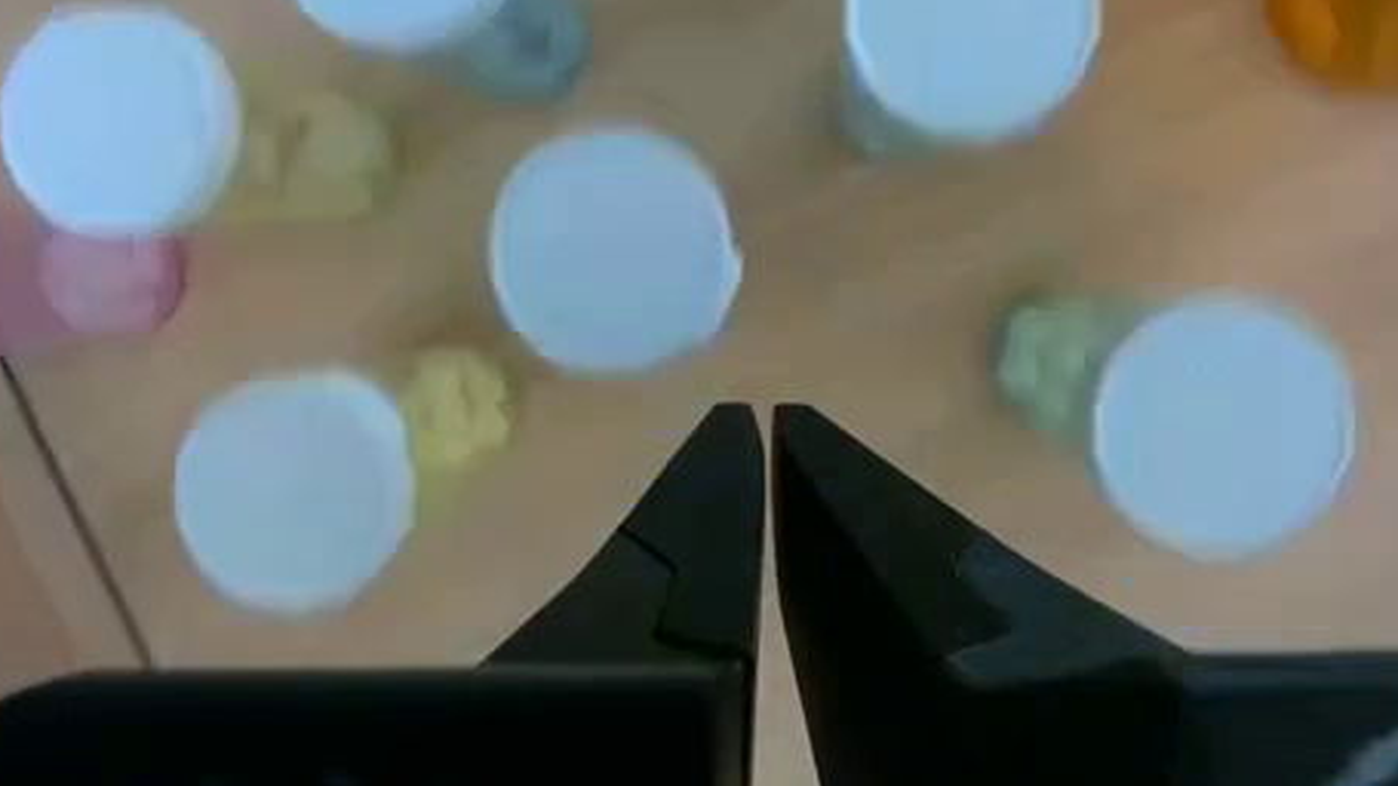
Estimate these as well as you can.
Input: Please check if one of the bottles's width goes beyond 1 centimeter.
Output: Yep
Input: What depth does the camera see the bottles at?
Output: 10.9 centimeters
